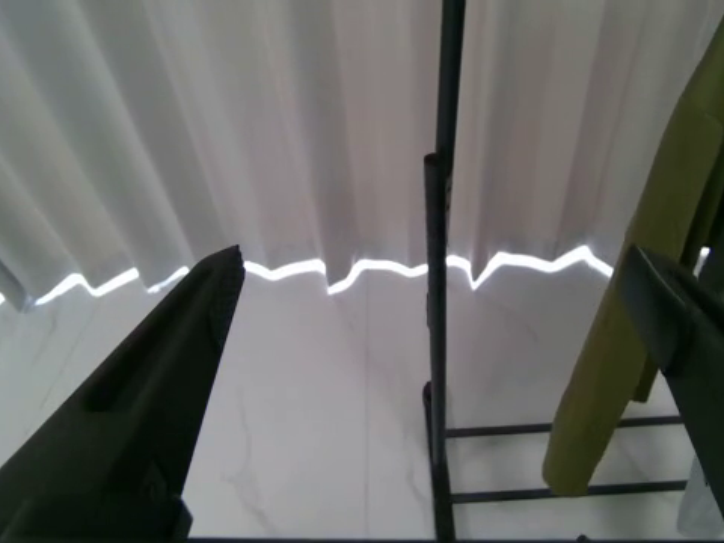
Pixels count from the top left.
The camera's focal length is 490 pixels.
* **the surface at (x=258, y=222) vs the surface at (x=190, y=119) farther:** surface at (x=258, y=222)
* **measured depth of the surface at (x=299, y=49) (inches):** 38.0
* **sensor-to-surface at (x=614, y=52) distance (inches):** 39.4
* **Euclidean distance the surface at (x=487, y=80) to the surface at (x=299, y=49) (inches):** 15.4
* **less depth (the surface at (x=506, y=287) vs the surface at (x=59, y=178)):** surface at (x=59, y=178)
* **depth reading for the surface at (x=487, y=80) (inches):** 39.7
